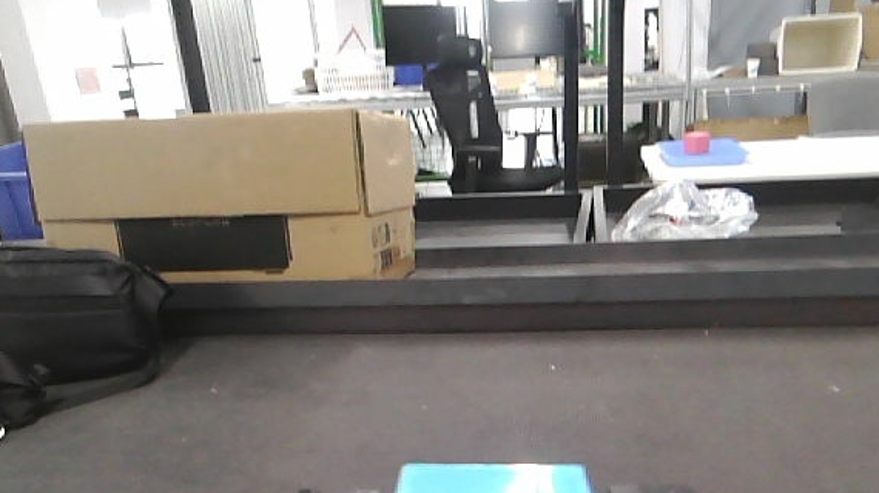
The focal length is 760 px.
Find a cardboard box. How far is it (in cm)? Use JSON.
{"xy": [286, 193], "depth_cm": 98.8}
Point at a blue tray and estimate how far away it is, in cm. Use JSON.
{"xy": [725, 150], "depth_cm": 222.5}
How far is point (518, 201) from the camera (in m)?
1.817
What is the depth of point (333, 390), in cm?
87.4
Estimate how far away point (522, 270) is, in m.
1.174
